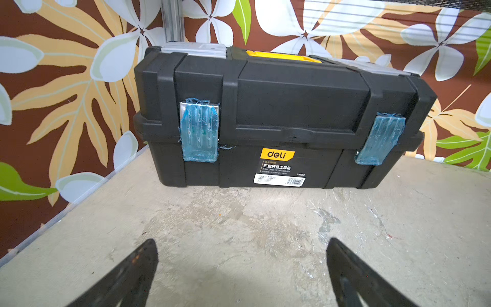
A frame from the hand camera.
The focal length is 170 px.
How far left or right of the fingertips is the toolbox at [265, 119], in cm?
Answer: Right 2.8 cm.
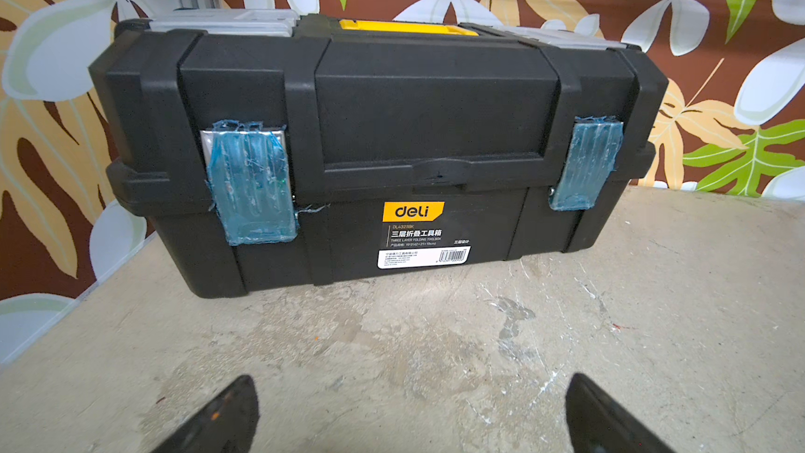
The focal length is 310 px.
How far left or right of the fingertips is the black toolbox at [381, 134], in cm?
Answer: Left 2.2 cm.
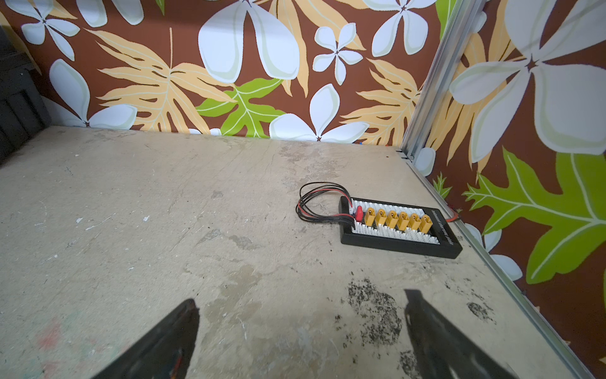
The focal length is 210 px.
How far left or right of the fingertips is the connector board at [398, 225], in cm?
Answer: Right 12.2 cm.
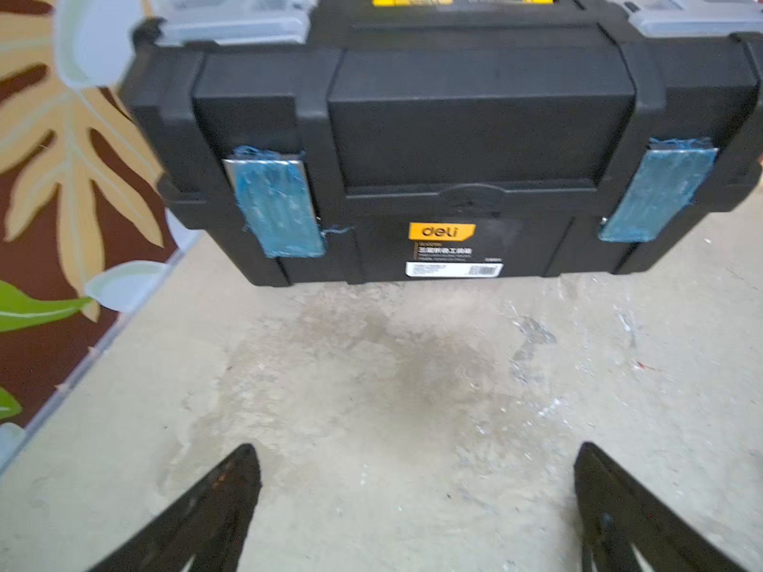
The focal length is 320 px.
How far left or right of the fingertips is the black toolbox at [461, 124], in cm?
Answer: Right 2.3 cm.
